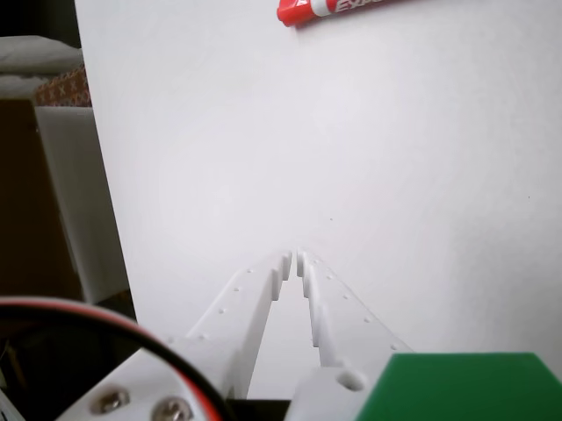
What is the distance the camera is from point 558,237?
6.24 inches

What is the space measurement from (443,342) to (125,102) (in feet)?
1.24

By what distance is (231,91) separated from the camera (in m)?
0.25

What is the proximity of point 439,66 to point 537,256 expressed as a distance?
118 millimetres

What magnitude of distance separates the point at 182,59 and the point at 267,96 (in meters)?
0.10

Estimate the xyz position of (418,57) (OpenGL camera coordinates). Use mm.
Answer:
(79, 89, -173)

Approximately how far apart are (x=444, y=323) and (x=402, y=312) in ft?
0.09

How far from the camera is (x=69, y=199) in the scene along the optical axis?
691mm

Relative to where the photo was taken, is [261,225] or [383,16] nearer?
[383,16]

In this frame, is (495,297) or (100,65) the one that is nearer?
(495,297)

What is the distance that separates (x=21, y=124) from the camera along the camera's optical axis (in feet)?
2.02

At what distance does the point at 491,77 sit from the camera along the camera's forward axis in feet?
0.52

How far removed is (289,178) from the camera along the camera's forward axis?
0.24 m

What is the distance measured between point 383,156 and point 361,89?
1.77 inches

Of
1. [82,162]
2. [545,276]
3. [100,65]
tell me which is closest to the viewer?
[545,276]

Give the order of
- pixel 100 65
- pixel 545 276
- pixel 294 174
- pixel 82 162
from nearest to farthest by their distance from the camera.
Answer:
pixel 545 276 < pixel 294 174 < pixel 100 65 < pixel 82 162

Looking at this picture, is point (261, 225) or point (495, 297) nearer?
point (495, 297)

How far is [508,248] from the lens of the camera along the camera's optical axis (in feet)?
0.57

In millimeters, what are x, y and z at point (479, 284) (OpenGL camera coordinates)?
(122, -43, -186)

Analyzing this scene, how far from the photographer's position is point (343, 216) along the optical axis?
0.735 feet

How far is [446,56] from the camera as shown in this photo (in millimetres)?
166

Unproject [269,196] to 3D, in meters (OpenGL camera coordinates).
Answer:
(-0.009, 0.015, -0.261)

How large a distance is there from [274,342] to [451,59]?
293mm
